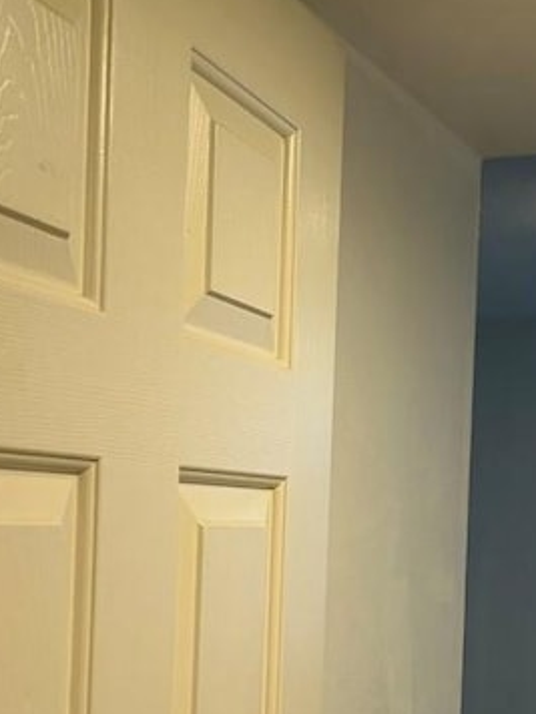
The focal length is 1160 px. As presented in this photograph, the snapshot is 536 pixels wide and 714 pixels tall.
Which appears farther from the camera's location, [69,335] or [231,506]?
[231,506]

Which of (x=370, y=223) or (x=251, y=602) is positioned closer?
(x=251, y=602)

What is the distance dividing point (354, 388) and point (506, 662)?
398cm

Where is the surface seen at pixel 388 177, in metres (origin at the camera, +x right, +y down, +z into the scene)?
(0.16, -0.23, 1.52)

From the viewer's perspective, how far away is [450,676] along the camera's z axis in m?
1.72

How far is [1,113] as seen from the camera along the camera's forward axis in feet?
2.41

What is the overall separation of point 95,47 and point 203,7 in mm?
145

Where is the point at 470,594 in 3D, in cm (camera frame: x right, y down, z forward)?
(93, 109, 517)

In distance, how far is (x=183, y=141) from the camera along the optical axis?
91cm

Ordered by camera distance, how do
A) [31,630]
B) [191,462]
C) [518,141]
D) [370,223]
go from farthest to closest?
[518,141] > [370,223] > [191,462] > [31,630]

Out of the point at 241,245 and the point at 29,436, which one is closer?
the point at 29,436

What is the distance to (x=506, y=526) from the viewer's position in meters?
5.13

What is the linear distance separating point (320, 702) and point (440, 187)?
82 centimetres

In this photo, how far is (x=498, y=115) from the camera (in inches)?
63.5

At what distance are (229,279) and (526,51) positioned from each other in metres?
0.59

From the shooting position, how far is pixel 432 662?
1645 mm

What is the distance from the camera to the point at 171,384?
89 centimetres

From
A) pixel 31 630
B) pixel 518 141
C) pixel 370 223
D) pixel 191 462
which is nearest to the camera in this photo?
pixel 31 630

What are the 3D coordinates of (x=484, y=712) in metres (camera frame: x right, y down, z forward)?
(0.98, 1.61, 5.05)

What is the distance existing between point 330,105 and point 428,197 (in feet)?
1.62

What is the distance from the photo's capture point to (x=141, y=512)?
0.84 metres

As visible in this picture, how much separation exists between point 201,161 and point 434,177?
2.53 ft

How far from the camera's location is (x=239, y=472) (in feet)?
3.22
